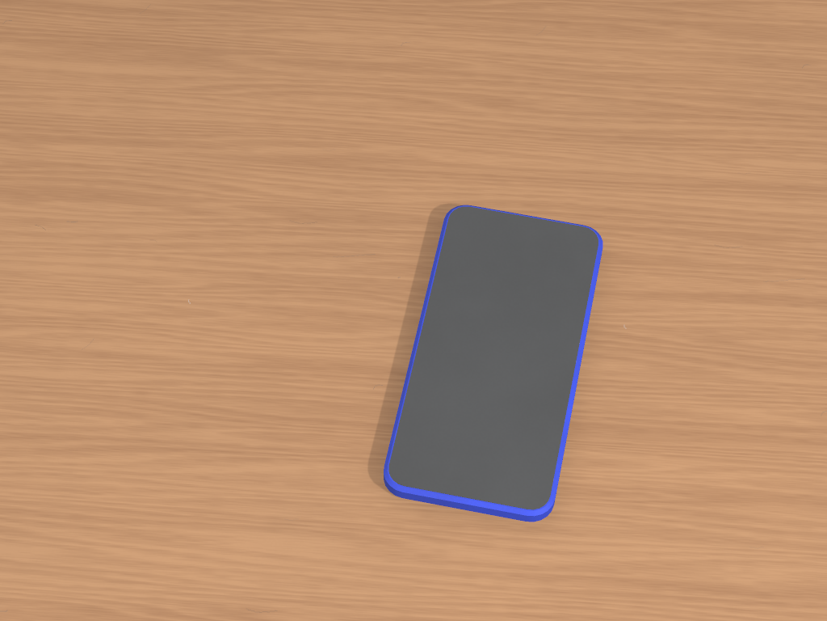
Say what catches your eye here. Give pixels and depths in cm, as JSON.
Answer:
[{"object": "phone", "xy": [495, 364], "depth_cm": 85.9}]

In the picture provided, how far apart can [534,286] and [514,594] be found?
13.9cm

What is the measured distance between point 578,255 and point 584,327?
36 millimetres

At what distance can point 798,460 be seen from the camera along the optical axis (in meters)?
0.846

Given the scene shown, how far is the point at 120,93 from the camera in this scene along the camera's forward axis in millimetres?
944

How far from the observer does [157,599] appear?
0.808 m

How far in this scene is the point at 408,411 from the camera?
2.776 ft

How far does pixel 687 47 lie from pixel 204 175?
230mm

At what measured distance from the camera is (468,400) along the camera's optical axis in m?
0.850

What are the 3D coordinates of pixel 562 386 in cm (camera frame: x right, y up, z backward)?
(6.1, -3.1, -85.4)

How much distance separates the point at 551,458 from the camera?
83.6 cm

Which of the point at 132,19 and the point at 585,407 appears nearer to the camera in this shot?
the point at 585,407

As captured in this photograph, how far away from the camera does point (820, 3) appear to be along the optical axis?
979 millimetres

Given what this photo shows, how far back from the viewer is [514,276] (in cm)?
88.3

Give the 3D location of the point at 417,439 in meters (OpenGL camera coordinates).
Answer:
(0.002, -0.052, -0.839)

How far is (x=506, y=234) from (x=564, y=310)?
1.75 inches

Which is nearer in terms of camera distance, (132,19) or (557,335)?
(557,335)

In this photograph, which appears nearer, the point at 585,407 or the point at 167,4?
the point at 585,407
